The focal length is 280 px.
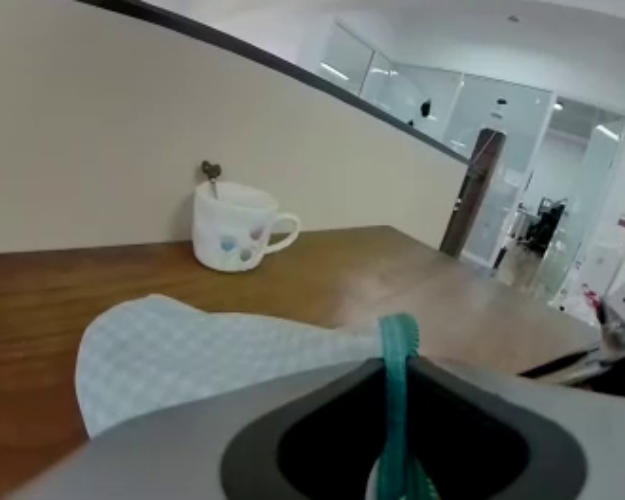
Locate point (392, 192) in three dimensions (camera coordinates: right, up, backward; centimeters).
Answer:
(20.7, 15.2, -71.8)

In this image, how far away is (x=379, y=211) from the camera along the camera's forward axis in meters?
0.712

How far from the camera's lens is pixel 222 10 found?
350.4 cm

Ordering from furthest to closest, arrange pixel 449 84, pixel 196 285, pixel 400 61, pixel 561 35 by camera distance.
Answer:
pixel 400 61
pixel 449 84
pixel 561 35
pixel 196 285

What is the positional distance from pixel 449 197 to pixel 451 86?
10.194 feet

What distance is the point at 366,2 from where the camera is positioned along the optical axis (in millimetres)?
2053

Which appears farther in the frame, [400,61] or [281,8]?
[400,61]

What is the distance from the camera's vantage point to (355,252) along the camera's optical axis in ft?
1.717

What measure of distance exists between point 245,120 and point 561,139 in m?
4.138

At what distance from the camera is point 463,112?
3040mm

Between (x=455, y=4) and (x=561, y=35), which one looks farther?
(x=561, y=35)

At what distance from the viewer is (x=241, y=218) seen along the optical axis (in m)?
0.332

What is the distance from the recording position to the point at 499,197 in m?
2.881

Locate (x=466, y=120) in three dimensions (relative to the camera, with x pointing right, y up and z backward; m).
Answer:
(1.890, 1.664, -3.020)

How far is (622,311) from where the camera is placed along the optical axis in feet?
0.313

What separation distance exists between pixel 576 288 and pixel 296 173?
2.493m

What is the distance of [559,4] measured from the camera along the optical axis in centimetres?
90.8

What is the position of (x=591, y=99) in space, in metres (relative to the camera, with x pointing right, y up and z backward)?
(2.911, 1.633, -1.851)

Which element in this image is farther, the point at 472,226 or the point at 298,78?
the point at 472,226

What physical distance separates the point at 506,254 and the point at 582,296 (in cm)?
188.1

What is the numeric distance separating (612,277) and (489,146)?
5.508ft

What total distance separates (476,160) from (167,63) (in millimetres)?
1697

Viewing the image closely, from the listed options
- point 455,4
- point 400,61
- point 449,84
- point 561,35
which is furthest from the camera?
point 400,61
